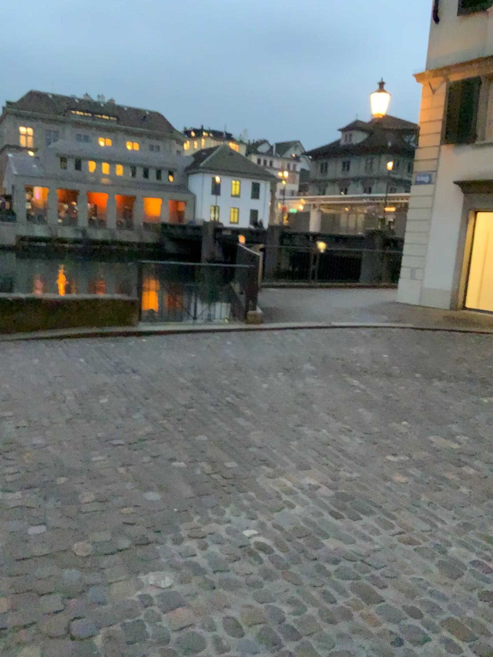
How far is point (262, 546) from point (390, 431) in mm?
2031

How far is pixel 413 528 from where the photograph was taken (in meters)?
2.65

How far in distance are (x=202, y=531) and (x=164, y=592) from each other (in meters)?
0.49

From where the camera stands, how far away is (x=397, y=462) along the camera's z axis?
3514 mm

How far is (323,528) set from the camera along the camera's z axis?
8.55ft

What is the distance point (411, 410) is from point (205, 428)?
1.91 metres

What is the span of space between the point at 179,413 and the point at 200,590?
2.29 metres

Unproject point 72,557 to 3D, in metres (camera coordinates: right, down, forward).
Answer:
(-0.72, 0.98, 2.28)

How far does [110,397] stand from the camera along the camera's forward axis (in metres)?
4.71

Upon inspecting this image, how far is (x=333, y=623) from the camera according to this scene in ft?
6.39

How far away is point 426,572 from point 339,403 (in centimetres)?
267

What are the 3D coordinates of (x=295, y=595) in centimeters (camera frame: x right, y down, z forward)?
(19, 105, 210)

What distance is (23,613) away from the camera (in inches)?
75.7

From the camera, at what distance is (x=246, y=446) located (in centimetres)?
370

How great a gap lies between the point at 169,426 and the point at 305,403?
1.38m

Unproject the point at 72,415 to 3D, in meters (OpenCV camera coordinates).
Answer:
(-1.32, 0.72, 4.18)

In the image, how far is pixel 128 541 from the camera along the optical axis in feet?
7.94

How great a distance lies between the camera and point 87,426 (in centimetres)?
395
